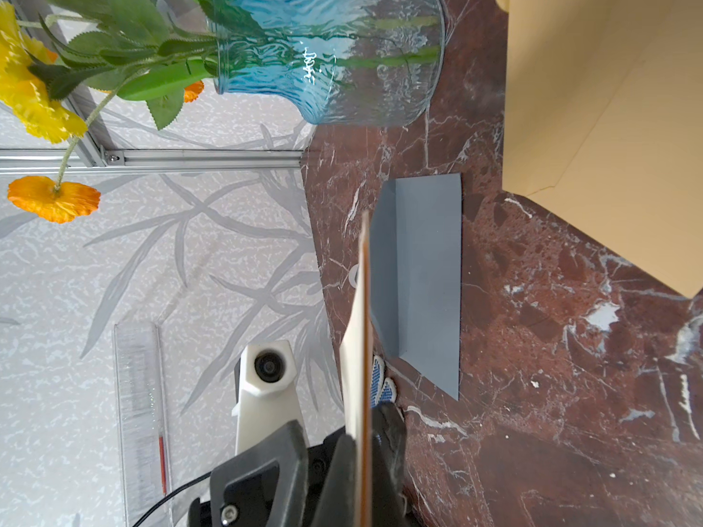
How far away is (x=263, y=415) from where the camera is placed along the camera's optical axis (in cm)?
20.6

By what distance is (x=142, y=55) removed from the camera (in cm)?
23.5

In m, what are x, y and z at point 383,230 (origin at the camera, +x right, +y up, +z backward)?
(0.040, 0.038, -0.399)

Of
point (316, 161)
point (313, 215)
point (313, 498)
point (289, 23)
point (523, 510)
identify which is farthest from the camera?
point (313, 215)

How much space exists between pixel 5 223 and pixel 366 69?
2.246ft

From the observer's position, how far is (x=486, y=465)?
31.5 cm

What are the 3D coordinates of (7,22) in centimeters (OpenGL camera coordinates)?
(-20.4, 13.4, -19.5)

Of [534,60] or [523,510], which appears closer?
[534,60]

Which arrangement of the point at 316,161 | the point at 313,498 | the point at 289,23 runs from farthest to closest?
the point at 316,161 > the point at 289,23 > the point at 313,498

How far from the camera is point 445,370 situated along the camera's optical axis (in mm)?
353

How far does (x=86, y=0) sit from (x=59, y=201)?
0.651 ft

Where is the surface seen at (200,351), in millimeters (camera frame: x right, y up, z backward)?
(-301, -164, -650)

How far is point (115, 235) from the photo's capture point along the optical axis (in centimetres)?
63.0

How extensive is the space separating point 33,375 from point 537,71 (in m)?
0.793

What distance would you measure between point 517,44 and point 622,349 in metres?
0.184

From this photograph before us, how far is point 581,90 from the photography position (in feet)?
0.649

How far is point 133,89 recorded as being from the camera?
27.0 centimetres

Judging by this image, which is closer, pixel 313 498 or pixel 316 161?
pixel 313 498

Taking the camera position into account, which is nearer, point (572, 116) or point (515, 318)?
point (572, 116)

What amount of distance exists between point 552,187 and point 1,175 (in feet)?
2.766

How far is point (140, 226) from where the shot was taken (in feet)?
2.126

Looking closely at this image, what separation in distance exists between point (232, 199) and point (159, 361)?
0.339m

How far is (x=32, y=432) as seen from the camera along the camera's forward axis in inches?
21.15
